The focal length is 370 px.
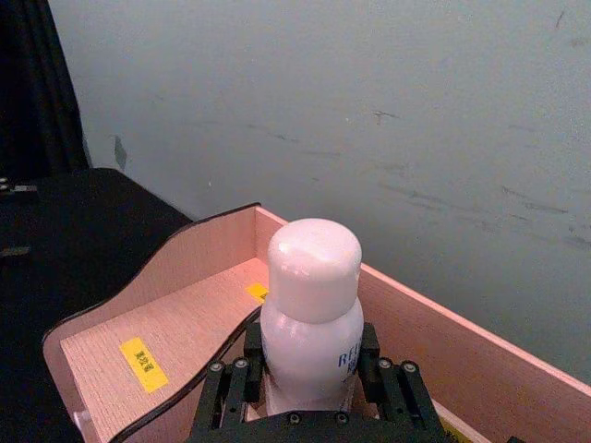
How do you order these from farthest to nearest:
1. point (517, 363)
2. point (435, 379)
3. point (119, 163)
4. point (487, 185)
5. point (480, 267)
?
1. point (119, 163)
2. point (480, 267)
3. point (487, 185)
4. point (435, 379)
5. point (517, 363)

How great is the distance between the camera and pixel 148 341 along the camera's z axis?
0.838ft

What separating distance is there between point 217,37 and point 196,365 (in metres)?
0.355

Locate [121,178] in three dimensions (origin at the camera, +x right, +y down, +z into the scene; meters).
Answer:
(-0.360, -0.090, 0.758)

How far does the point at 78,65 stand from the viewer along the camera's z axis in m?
0.763

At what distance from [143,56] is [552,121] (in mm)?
546

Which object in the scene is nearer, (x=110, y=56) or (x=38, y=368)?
(x=38, y=368)

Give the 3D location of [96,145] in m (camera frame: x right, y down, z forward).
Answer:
(-0.466, -0.181, 0.856)

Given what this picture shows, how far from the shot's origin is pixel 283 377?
14.0cm

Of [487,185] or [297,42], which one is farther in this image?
[297,42]

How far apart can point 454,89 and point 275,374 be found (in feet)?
0.732

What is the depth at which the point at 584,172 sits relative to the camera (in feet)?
0.707

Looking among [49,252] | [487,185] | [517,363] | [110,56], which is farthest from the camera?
[110,56]

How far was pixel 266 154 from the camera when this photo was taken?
1.389 feet

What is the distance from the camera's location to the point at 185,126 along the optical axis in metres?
0.535

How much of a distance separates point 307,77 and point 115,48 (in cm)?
44.4

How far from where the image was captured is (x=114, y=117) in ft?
2.348

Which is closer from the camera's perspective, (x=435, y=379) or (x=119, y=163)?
(x=435, y=379)

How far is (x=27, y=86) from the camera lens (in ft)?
2.592

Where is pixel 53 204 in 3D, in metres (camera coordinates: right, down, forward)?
(-0.427, -0.031, 0.641)

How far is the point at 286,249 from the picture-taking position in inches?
4.81

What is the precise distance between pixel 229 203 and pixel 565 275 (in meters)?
0.393

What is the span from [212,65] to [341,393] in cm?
40.8
